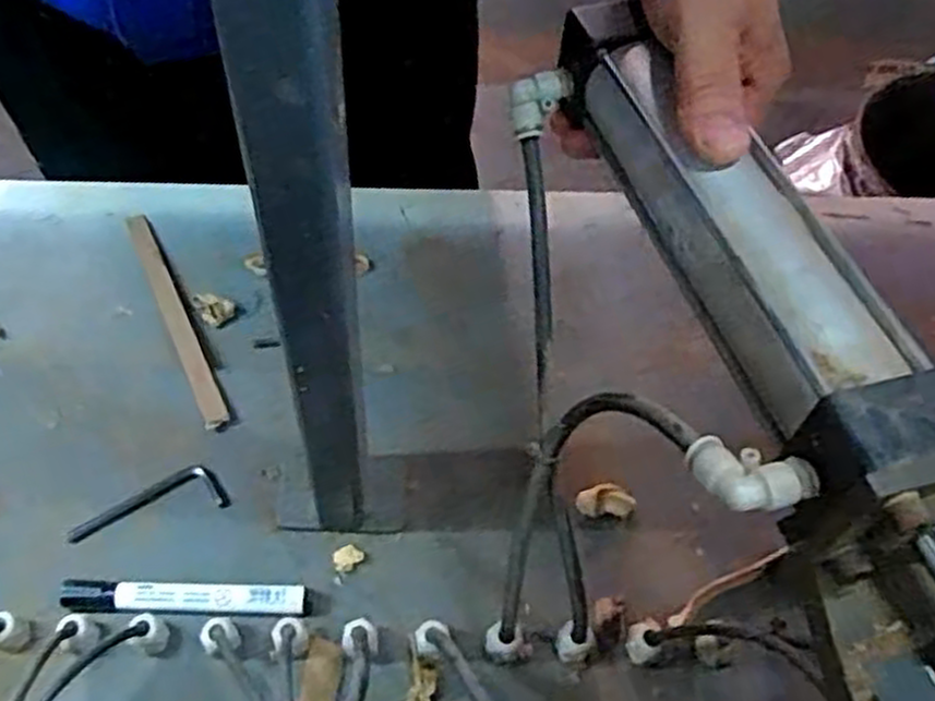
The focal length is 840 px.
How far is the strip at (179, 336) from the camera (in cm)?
61.9
